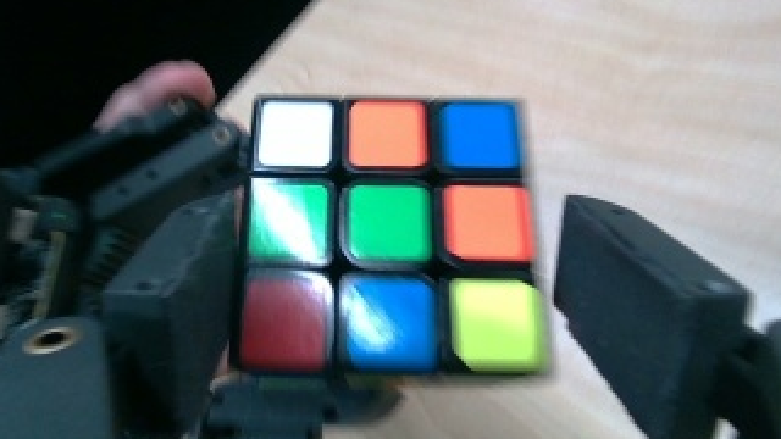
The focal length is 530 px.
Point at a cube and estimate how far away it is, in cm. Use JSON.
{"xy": [389, 235], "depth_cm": 8.5}
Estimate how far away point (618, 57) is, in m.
0.271
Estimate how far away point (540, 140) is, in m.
0.268
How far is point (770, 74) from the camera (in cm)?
22.3
